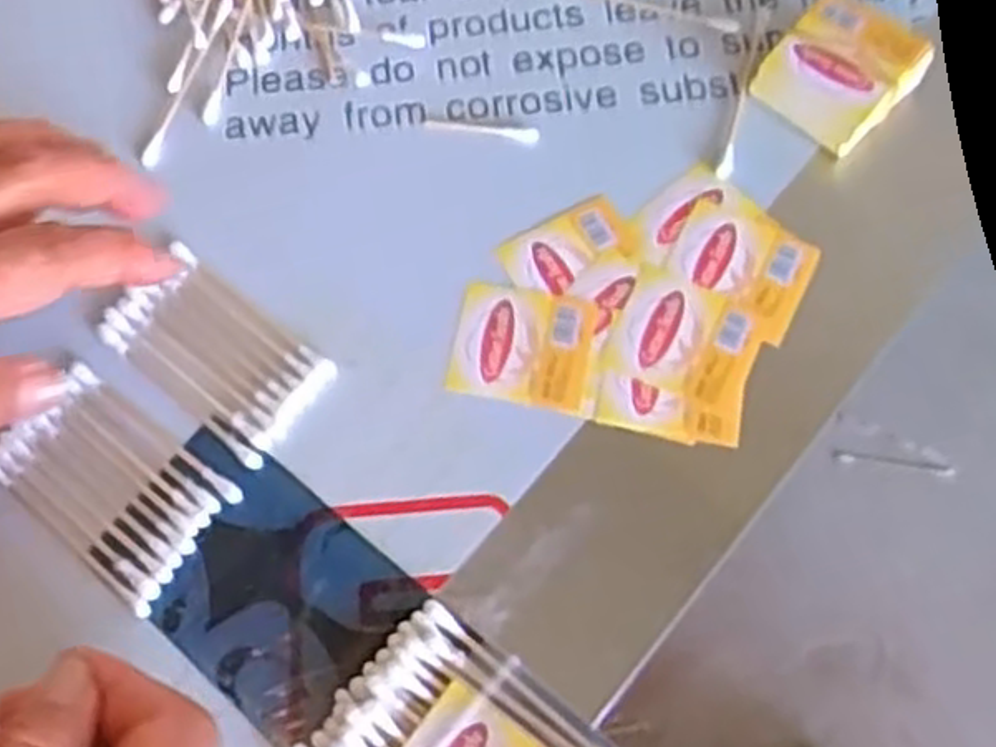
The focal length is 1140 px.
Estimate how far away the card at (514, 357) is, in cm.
36.4
